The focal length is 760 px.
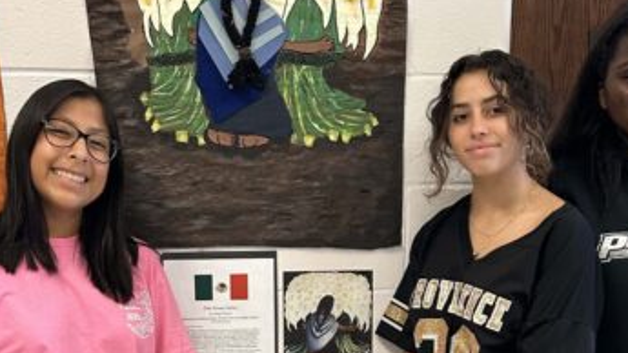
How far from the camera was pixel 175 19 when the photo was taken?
140 cm

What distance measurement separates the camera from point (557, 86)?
199 cm

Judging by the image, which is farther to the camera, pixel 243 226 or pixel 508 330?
pixel 243 226

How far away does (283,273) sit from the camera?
1522 mm

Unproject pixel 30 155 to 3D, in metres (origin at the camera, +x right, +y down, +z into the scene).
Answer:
(-0.47, -0.03, 1.25)

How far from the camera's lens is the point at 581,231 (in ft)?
4.15

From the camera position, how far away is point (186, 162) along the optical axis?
57.2 inches

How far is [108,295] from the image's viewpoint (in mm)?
1285

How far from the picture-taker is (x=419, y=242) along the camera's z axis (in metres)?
1.45

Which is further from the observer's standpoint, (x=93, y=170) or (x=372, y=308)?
(x=372, y=308)

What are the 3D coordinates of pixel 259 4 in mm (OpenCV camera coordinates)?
(-103, -323, 1415)

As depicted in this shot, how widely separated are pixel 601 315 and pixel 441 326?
270 mm

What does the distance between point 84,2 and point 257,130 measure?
399 mm

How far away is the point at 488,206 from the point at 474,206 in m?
0.04

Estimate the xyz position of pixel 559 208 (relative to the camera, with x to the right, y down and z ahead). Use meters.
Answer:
(0.41, 0.05, 1.29)

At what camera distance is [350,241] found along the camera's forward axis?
152cm

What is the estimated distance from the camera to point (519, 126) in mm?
1288

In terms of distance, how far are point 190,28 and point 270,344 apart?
2.11ft

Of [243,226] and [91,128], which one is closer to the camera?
[91,128]

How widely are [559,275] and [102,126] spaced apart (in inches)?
30.7

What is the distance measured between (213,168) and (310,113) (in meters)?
0.21
